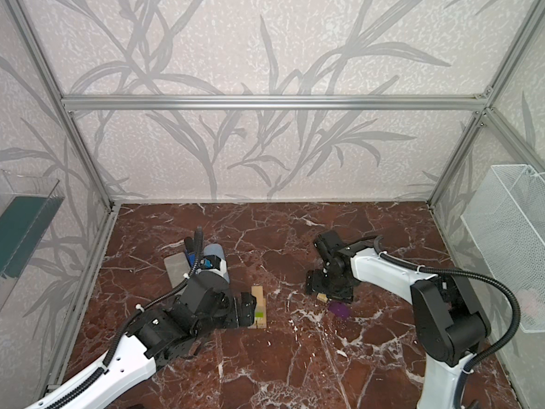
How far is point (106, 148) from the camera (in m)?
1.10
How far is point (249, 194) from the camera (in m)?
1.26
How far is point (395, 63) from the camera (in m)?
0.91
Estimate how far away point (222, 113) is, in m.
1.02
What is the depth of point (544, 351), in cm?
80.8
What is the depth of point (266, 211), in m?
1.22
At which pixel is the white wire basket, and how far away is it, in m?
(538, 276), 0.803 m
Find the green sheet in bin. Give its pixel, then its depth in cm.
(6, 248), 63.9 cm
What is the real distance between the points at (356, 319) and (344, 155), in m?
0.54
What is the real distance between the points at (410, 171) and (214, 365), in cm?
90.9
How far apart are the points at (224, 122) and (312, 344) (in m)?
0.69
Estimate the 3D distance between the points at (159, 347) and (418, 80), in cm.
94.8
